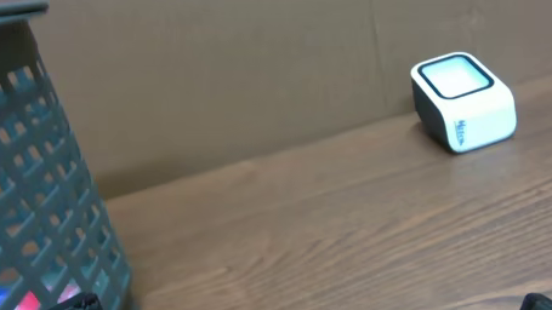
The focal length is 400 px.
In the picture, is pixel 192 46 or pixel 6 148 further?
pixel 192 46

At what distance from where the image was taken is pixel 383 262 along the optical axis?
35.0cm

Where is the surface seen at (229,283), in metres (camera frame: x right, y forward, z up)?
(-0.045, 0.387, -0.128)

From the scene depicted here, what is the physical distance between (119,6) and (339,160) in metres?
0.37

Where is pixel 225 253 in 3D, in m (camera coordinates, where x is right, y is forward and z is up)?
(-0.056, 0.436, -0.110)

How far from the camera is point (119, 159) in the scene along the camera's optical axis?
2.190 feet

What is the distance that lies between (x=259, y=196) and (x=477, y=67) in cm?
33.0

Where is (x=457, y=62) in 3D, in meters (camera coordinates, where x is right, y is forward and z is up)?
(0.242, 0.512, 0.123)

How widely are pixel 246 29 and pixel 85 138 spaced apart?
31.4 centimetres

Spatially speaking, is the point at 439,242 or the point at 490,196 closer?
the point at 439,242

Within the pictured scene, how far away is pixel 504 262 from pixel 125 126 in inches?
21.99

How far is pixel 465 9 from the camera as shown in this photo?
1.857ft

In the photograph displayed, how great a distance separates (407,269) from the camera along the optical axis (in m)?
0.33

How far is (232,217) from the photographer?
1.639 ft

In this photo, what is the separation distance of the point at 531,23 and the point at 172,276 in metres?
0.61

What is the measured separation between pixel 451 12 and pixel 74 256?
1.853 ft

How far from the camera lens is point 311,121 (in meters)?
0.64

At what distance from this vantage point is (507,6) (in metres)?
0.56

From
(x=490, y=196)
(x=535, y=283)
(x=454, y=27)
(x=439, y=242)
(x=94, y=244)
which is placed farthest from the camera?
(x=454, y=27)

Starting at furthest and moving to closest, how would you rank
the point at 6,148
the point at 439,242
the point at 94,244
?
the point at 439,242 → the point at 94,244 → the point at 6,148

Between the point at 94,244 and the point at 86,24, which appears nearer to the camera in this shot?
the point at 94,244

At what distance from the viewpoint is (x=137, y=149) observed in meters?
0.66

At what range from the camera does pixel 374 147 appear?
55.5cm
